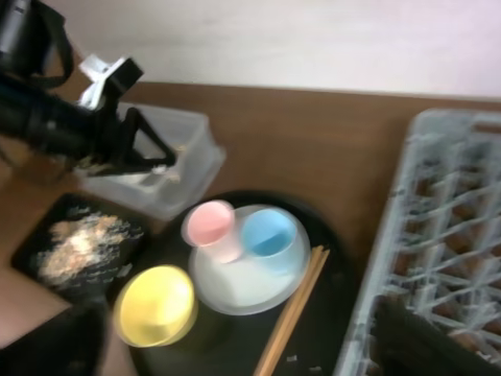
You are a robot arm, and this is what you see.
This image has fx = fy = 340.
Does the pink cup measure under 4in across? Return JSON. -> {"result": true}
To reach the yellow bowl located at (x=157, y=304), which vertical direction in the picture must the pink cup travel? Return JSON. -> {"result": "down"}
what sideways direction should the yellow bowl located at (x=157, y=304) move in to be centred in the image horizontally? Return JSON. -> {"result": "right"}
